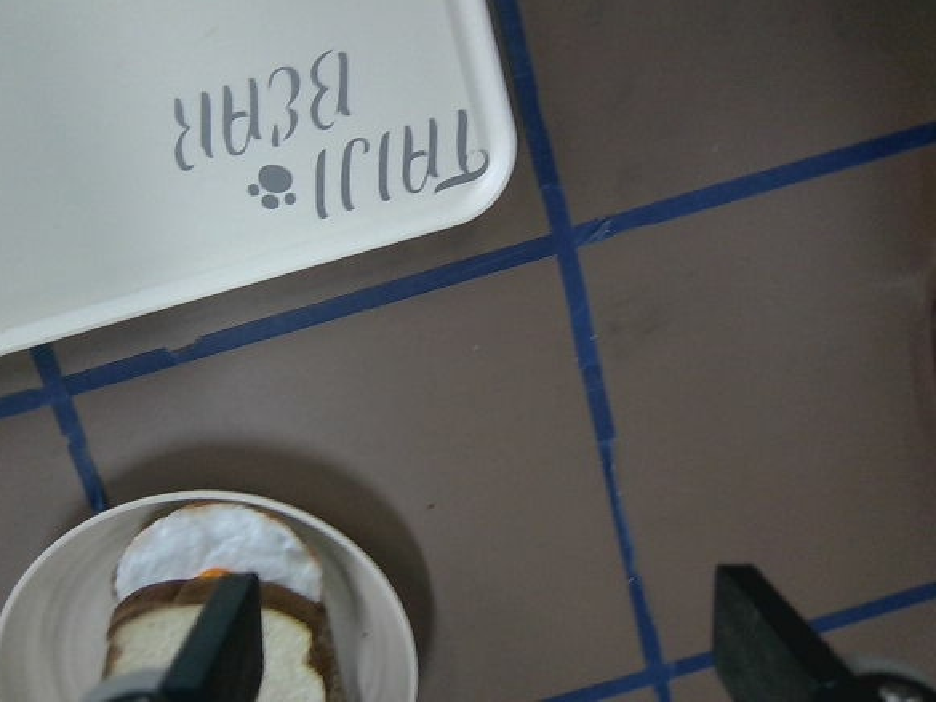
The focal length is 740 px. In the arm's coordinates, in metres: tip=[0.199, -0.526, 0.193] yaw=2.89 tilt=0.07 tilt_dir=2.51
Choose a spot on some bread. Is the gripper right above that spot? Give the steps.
Bread: pixel (152, 622)
Going straight down, the gripper lands at: (426, 383)
Error right in the image ≈ -0.123 m
Error up in the image ≈ -0.092 m
Image right, in the arm's axes = (cos(yaw), sin(yaw)) = (cos(2.89), sin(2.89)) = (-0.969, 0.249)
Image up, in the arm's axes = (-sin(yaw), cos(yaw)) = (-0.249, -0.969)
Move = error right × image right + error up × image up = -0.123 × (-0.969, 0.249) + (-0.092) × (-0.249, -0.969) = (0.142, 0.059) m
Target = tip + move = (0.199, -0.526) + (0.142, 0.059) = (0.341, -0.467) m
Distance to move = √(0.142² + 0.059²) = 0.154 m
Lined up (within 0.02 m)? 0.154 ≥ 0.02, so no
